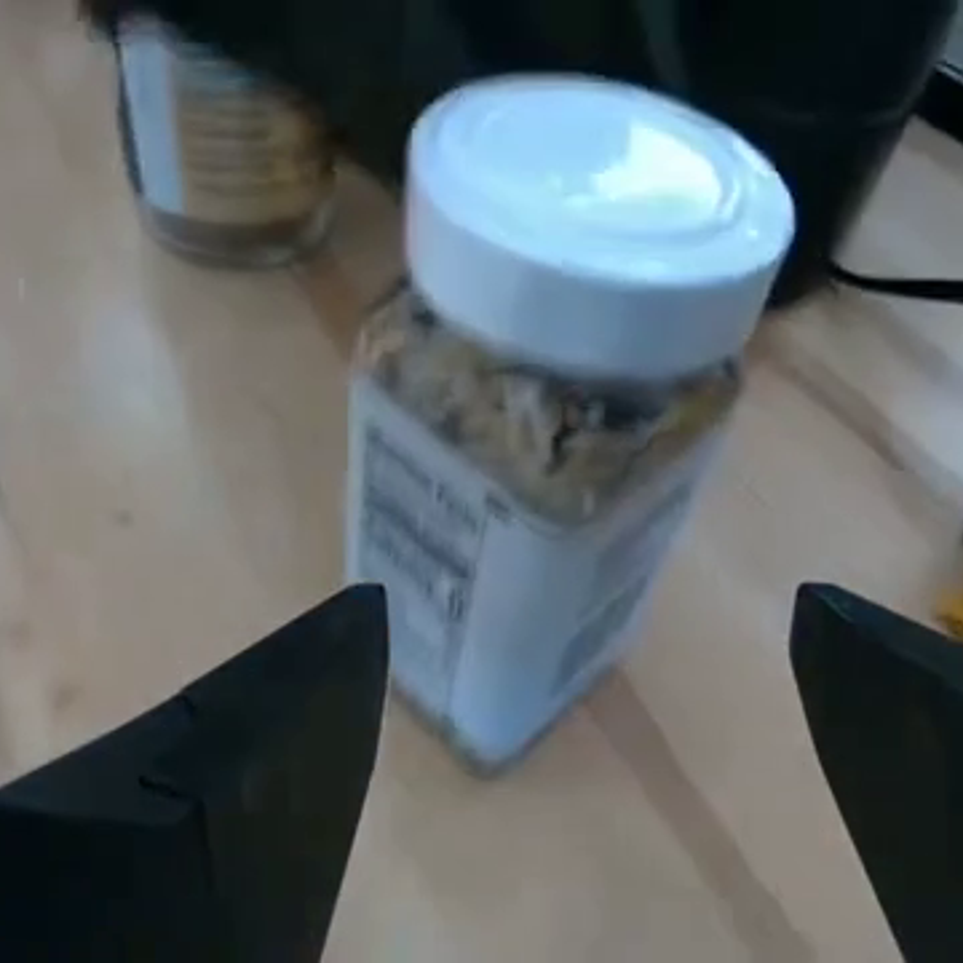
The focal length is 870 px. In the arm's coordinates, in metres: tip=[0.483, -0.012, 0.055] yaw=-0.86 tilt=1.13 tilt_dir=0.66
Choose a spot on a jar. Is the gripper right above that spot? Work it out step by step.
Jar: at (600, 212)
Where the gripper would land: (532, 828)
Error right in the picture ~ -0.006 m (as if seen from straight overhead; perspective puts the point's pixel right of the landing spot)
Error up in the picture ~ 0.020 m
Picture right, in the arm's axes = (cos(yaw), sin(yaw)) = (cos(-0.86), sin(-0.86)) = (0.652, -0.758)
Picture up, in the arm's axes = (-sin(yaw), cos(yaw)) = (0.758, 0.652)
Move = error right * picture right + error up * picture up = -0.006 * (0.652, -0.758) + 0.020 * (0.758, 0.652) = (0.011, 0.018) m
New position = tip + move = (0.483, -0.012) + (0.011, 0.018) = (0.494, 0.006) m
Distance to move = sqrt(0.011**2 + 0.018**2) = 0.021 m
Lined up (within 0.02 m)? 0.021 >= 0.02, so no
